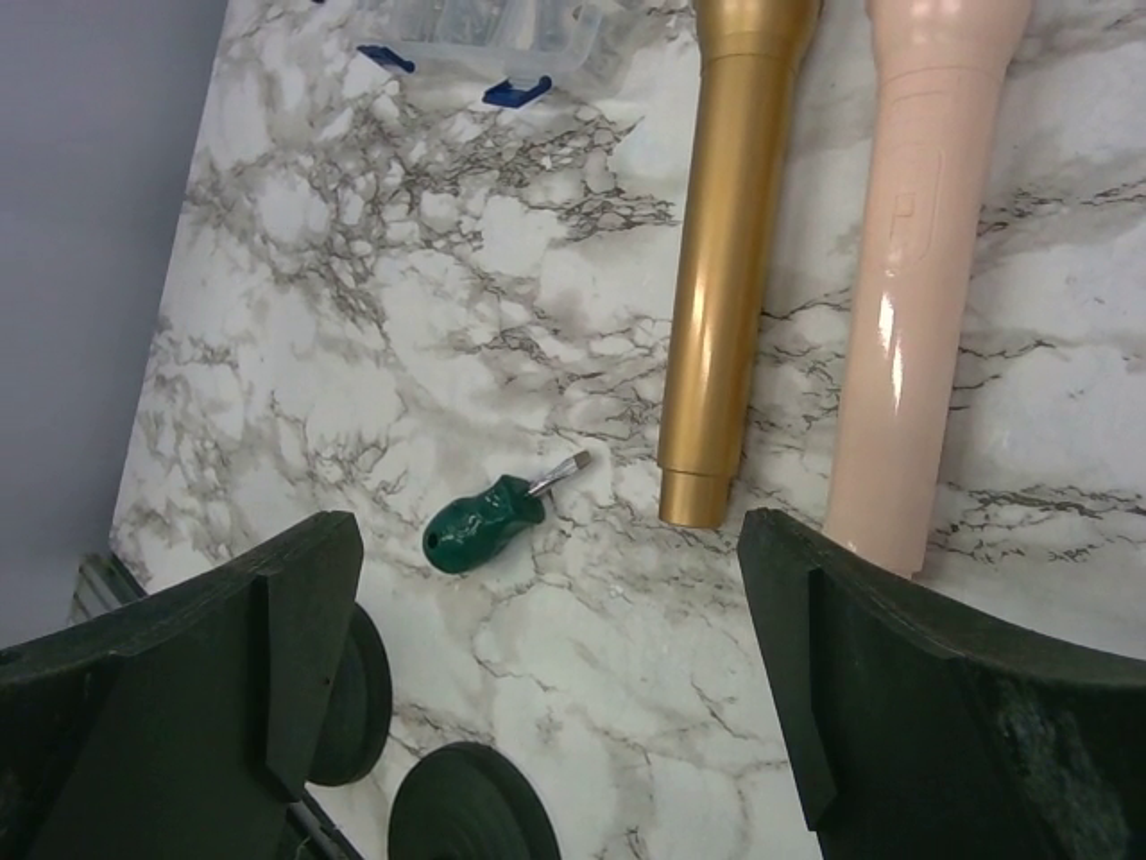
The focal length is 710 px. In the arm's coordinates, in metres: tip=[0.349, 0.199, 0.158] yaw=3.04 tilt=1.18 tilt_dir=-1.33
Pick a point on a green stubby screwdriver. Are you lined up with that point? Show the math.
Green stubby screwdriver: at (471, 529)
Going straight down, the gripper lands at: (802, 541)
Gap right in the picture ≈ -0.145 m
Gap up in the picture ≈ 0.009 m
Picture right, in the arm's axes = (cos(yaw), sin(yaw)) = (cos(3.04), sin(3.04)) = (-0.995, 0.101)
Picture up, in the arm's axes = (-sin(yaw), cos(yaw)) = (-0.101, -0.995)
Move = gap right * picture right + gap up * picture up = -0.145 * (-0.995, 0.101) + 0.009 * (-0.101, -0.995) = (0.143, -0.024) m
New position = tip + move = (0.349, 0.199) + (0.143, -0.024) = (0.492, 0.175) m
Distance to move = sqrt(0.143^2 + (-0.024)^2) = 0.145 m
Lined up (within 0.02 m)? 0.145 >= 0.02, so no
